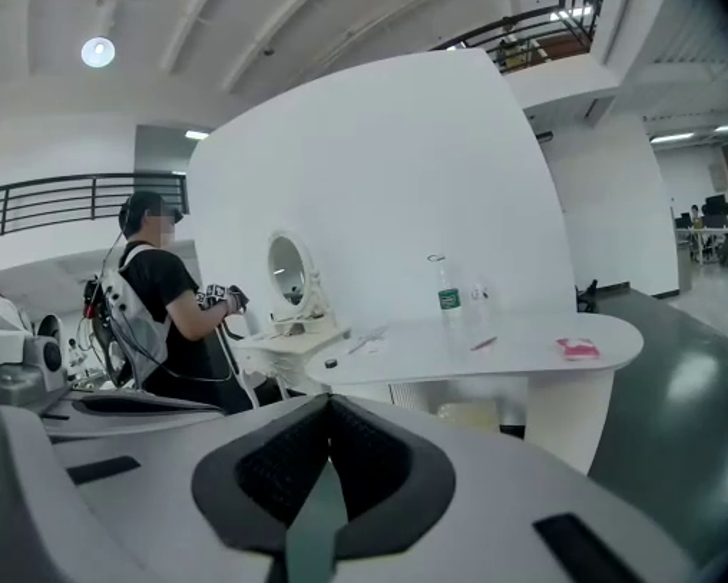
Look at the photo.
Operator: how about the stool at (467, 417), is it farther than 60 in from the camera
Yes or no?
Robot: No.
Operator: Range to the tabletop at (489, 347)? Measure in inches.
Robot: 24.4
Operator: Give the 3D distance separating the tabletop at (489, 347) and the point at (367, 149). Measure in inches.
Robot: 42.6
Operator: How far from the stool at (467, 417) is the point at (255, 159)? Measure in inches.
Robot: 85.5
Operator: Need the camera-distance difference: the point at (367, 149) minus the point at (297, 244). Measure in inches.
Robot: -14.1
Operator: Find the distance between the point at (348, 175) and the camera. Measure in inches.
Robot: 44.7
